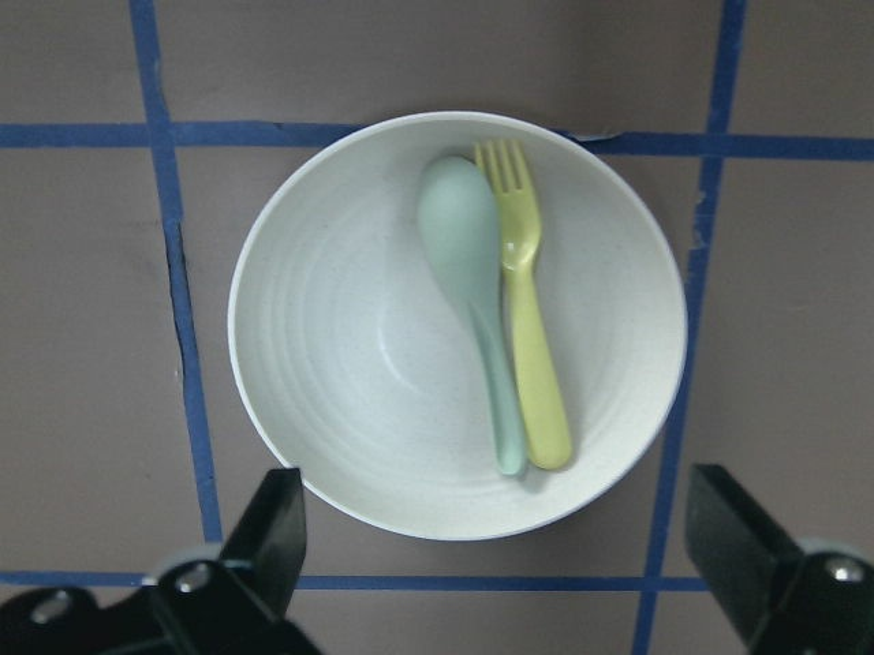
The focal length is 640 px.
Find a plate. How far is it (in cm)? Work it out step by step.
Location: (357, 365)
Edge pixels: (228, 326), (684, 326)
Size in the image = 684 − 228 = 456 px
Actual size ≈ 19.8 cm
Depth = focal length × actual size ÷ size in the image = 640 × 19.8 ÷ 456 = 27.8 cm
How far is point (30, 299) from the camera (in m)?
0.30
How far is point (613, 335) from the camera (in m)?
0.31
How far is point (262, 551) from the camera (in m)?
0.11
